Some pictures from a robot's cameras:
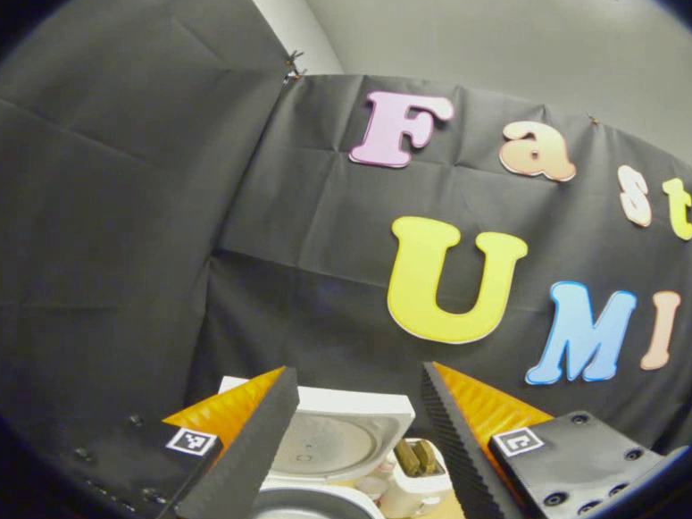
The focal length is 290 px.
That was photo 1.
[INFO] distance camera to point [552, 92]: 170.1 cm
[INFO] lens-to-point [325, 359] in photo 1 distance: 71.5 cm
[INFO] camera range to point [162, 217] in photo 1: 65.0 cm
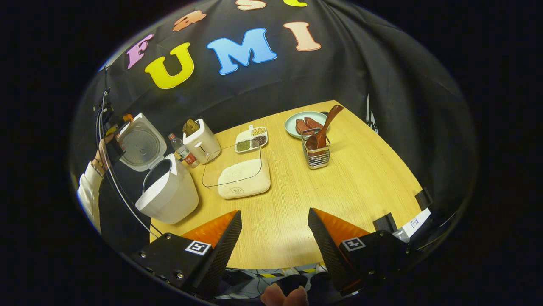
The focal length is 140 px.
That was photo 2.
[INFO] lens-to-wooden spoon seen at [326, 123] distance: 36.8 cm
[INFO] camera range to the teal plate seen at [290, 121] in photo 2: 62.9 cm
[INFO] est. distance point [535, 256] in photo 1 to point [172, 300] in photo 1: 103.7 cm
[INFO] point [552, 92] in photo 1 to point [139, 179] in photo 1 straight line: 313.0 cm
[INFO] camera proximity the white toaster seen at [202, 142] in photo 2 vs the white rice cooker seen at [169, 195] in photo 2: the white rice cooker
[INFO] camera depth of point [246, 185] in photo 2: 37.2 cm
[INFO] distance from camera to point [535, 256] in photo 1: 65.0 cm
